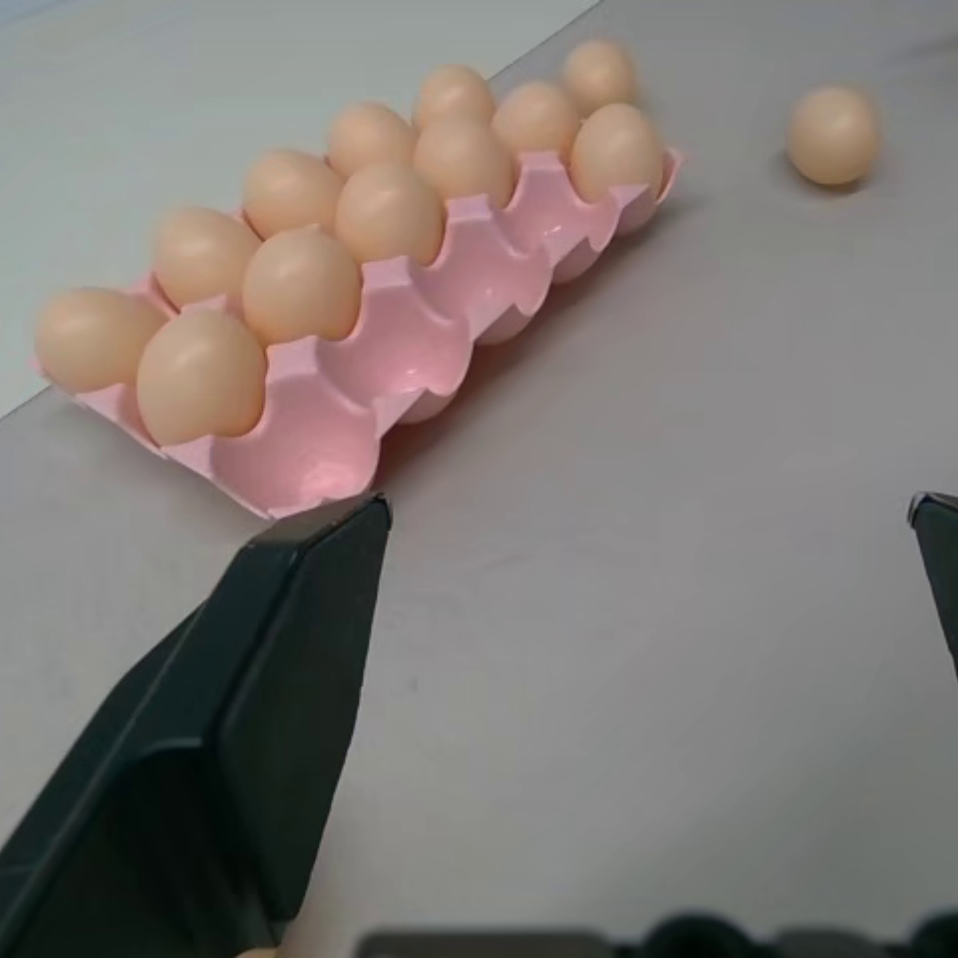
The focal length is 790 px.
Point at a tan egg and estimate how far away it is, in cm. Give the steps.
Position in the image: (94, 334)
Opposite edges: (65, 390), (115, 292)
Span in the image = √((115 − 65)² + (390 − 292)²) = 110 px
Physical span ≈ 3.8 cm
Distance = focal length × physical span / span in the image = 790 × 3.8 / 110 = 27.3 cm
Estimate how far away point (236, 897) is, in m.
0.065
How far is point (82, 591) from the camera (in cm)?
24.6
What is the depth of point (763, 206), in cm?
35.0
